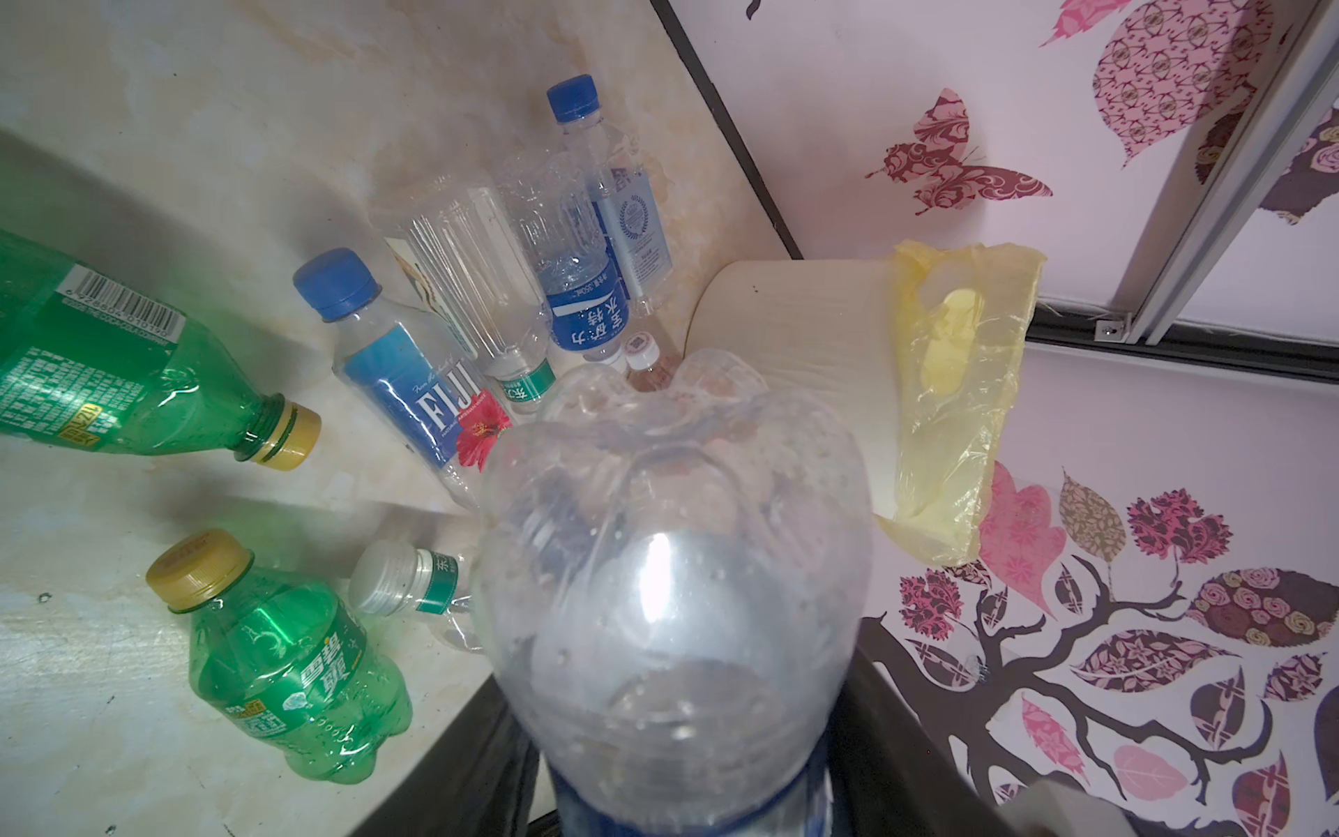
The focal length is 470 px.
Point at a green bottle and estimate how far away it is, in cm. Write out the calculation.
Location: (286, 667)
Edges: (158, 558), (386, 737)
Apparent span = sqrt((386 - 158)^2 + (737 - 558)^2) = 290 px
Real span ≈ 14.9 cm
Distance from the camera = focal length * real span / apparent span = 470 * 14.9 / 290 = 24.1 cm
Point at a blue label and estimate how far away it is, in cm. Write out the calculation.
Location: (593, 306)
Edges: (576, 287), (608, 341)
Apparent span = sqrt((608 - 576)^2 + (341 - 287)^2) = 63 px
Real span ≈ 4.3 cm
Distance from the camera = focal length * real span / apparent span = 470 * 4.3 / 63 = 32.1 cm
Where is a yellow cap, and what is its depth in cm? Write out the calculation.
Location: (206, 562)
Edges: (178, 542), (219, 593)
Apparent span = sqrt((219 - 178)^2 + (593 - 542)^2) = 65 px
Real span ≈ 2.8 cm
Distance from the camera = focal length * real span / apparent span = 470 * 2.8 / 65 = 20.2 cm
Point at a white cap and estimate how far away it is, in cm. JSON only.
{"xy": [644, 353], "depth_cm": 41.2}
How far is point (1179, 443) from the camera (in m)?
0.574
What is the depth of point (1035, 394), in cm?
66.6
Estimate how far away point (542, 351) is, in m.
0.321
